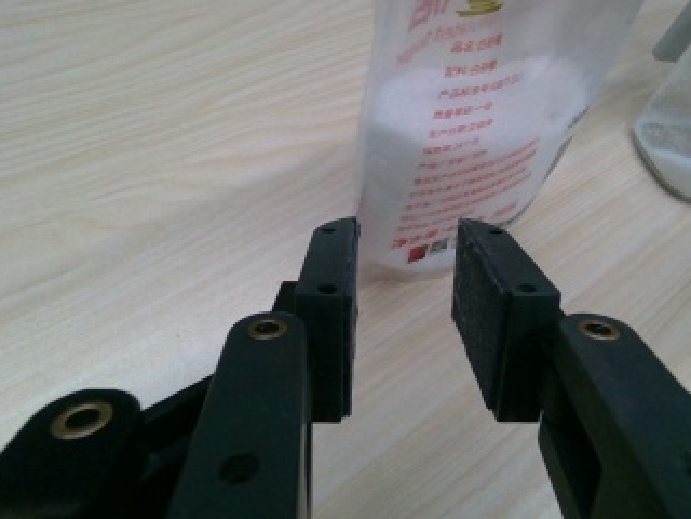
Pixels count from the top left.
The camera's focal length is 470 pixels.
the spot at pixel x=400, y=420 observed depth (millimetres): 163
d_depth(the spot at pixel x=674, y=247, the spot at pixel x=350, y=223) (millimetres): 99
the spot at pixel x=346, y=104 distance from the spot at pixel x=143, y=100 (millimetres): 104
